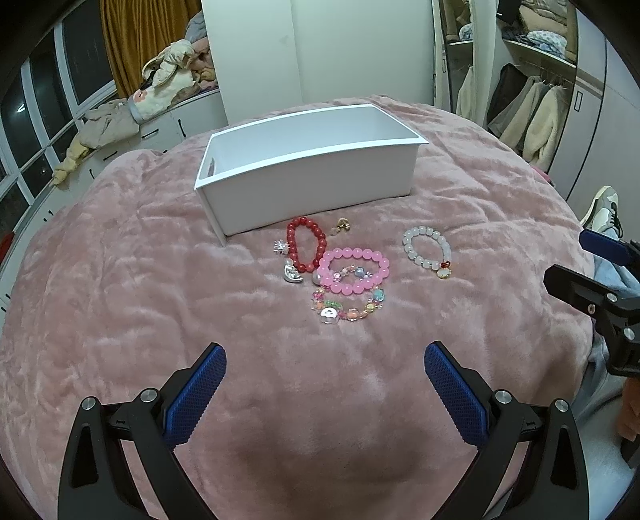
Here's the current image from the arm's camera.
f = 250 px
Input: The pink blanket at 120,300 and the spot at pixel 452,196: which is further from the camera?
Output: the spot at pixel 452,196
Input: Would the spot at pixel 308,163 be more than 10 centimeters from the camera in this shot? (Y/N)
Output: Y
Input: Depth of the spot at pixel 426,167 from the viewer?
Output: about 0.377 meters
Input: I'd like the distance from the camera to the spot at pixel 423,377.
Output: about 0.195 meters
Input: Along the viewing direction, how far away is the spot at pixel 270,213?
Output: about 0.309 meters
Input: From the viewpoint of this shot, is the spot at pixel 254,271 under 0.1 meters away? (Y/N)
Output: N
